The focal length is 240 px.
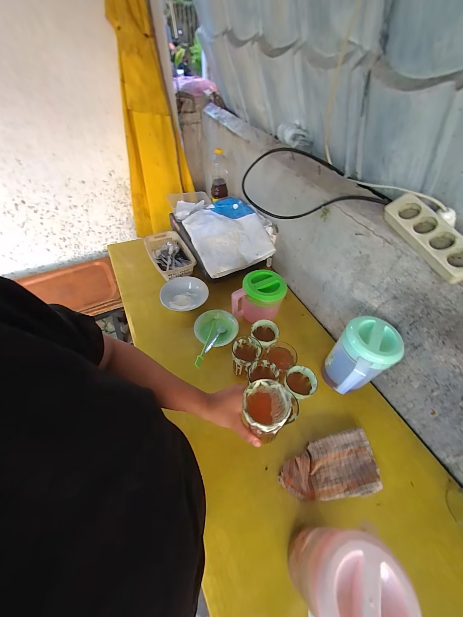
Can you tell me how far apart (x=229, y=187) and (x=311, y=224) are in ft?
1.695

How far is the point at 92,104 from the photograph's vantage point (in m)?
1.028

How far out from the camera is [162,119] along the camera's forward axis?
102.9cm

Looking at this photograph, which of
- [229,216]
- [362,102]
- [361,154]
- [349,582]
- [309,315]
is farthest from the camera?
[229,216]

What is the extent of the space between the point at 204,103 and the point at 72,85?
0.538m

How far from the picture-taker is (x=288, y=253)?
2.951 feet

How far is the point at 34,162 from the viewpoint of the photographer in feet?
3.506

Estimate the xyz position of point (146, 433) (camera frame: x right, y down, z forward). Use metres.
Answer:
(-0.105, 0.156, 0.296)

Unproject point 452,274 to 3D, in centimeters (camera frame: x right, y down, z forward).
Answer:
(39.5, -6.0, 40.7)

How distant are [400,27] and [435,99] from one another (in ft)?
0.468

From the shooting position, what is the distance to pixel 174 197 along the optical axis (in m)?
1.082

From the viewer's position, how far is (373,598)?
0.927ft

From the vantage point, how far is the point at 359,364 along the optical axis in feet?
1.712

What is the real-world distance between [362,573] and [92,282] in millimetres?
1424

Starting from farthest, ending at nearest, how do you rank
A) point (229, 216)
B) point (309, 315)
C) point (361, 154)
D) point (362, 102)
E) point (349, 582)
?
point (229, 216)
point (309, 315)
point (361, 154)
point (362, 102)
point (349, 582)

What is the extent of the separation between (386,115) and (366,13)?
168mm

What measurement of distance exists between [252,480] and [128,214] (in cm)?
143.4

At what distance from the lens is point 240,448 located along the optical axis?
587 millimetres

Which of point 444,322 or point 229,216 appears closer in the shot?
point 444,322

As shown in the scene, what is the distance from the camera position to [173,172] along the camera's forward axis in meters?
1.205

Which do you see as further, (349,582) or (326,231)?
(326,231)

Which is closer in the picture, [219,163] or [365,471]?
[365,471]

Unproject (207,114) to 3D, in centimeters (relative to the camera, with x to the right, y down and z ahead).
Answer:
(-10.5, -89.6, 110.2)
